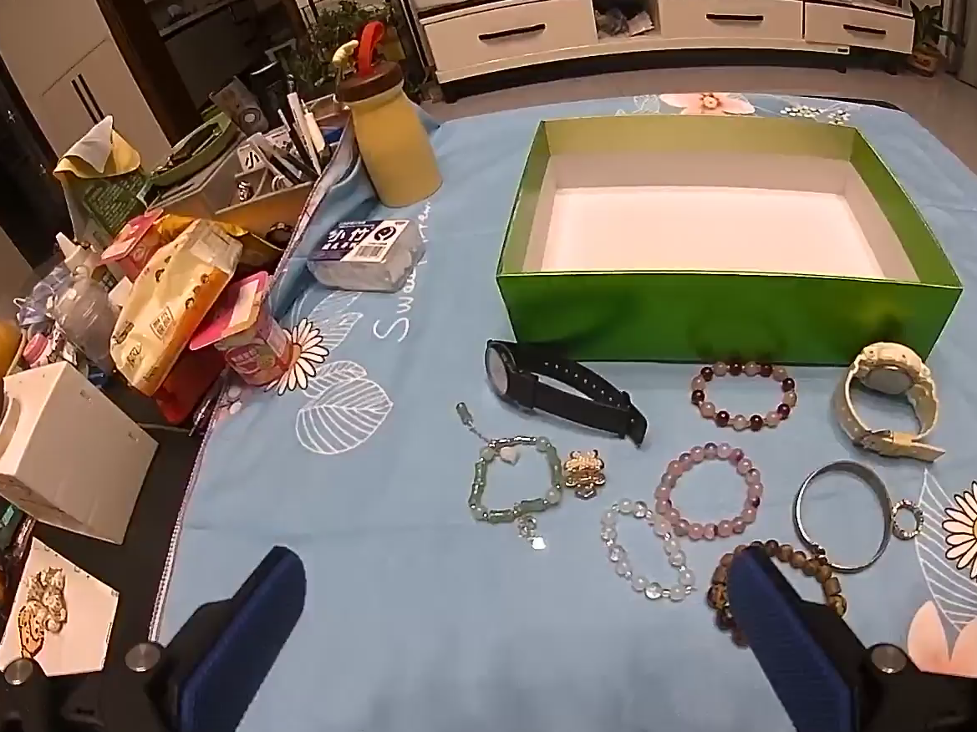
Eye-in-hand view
Suppose you list the objects from nearest to farthest relative to the camera. Is the yellow jar at pixel column 390, row 134 listed earlier than the gold charm at pixel column 586, row 470?
Answer: no
Would the gold charm at pixel column 586, row 470 need a longer hook than the yellow jar at pixel column 390, row 134 to pull it in to the camera?
Answer: no
If this photo were flipped vertically, which side of the black watch at pixel column 604, row 406 would the yellow jar at pixel column 390, row 134 appear on, left or right?
Answer: left
Which half of the picture (left or right) would you mask so that the green box at pixel column 688, row 312 disappears?
Answer: right
Asked to hand over the left-hand one of the two as seen in the picture, which would you give, the yellow jar at pixel column 390, row 134 or the gold charm at pixel column 586, row 470?
Answer: the yellow jar
